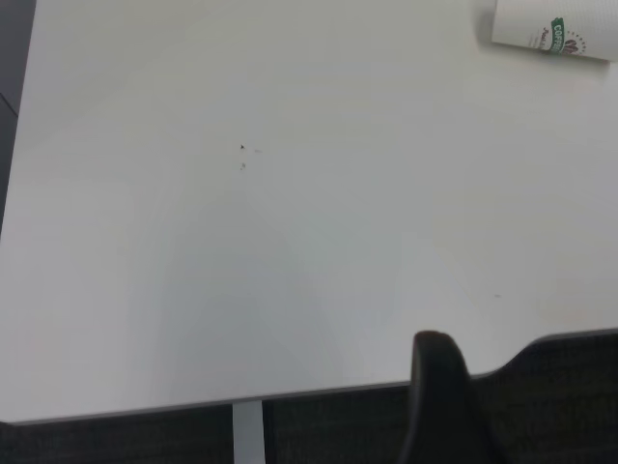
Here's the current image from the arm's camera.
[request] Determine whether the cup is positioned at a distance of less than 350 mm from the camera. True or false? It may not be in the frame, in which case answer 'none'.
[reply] false
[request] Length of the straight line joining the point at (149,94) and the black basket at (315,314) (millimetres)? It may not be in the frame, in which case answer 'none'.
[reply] none
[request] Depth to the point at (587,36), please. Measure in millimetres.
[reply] 555 mm
